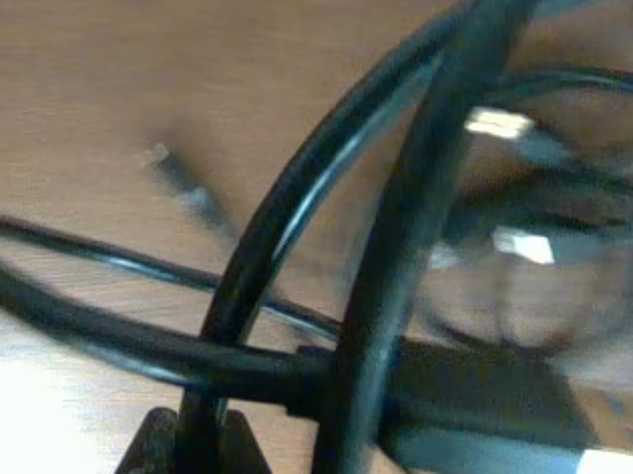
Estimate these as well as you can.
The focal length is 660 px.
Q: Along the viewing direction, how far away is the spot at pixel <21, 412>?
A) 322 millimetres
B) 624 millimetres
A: A)
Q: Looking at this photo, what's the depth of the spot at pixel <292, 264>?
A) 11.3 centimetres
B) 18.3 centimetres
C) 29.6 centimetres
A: C)
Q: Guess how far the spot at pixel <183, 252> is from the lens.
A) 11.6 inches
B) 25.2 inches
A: A)
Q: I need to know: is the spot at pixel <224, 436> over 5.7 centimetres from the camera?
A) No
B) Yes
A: B)
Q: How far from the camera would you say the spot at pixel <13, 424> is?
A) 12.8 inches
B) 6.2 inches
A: A)
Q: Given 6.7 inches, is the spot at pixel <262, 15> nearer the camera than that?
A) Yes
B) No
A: B)
